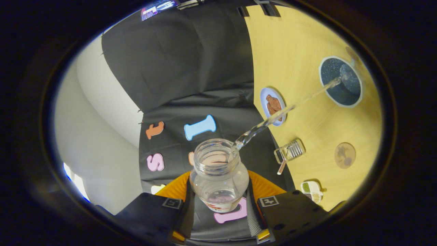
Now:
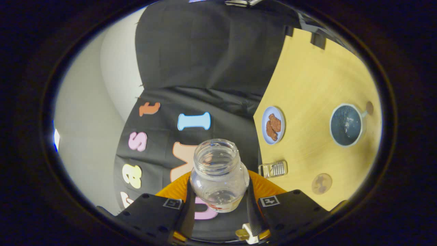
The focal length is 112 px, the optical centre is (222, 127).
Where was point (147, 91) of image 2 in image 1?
[147, 114]
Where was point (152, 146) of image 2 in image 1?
[170, 163]
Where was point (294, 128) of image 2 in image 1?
[294, 102]
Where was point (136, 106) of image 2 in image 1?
[142, 131]
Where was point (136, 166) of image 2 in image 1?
[162, 184]
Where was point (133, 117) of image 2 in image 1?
[143, 142]
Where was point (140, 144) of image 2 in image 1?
[158, 165]
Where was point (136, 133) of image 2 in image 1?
[152, 155]
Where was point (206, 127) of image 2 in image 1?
[213, 129]
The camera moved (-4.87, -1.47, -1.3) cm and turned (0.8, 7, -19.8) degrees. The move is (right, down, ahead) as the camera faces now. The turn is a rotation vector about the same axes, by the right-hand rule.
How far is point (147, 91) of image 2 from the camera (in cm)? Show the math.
Match in image 1: (147, 114)
Lens distortion: too large to triangulate
Depth by eye ≈ 117.6 cm
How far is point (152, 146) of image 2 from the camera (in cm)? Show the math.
Match in image 1: (170, 163)
Lens distortion: too large to triangulate
Depth by eye ≈ 74.9 cm
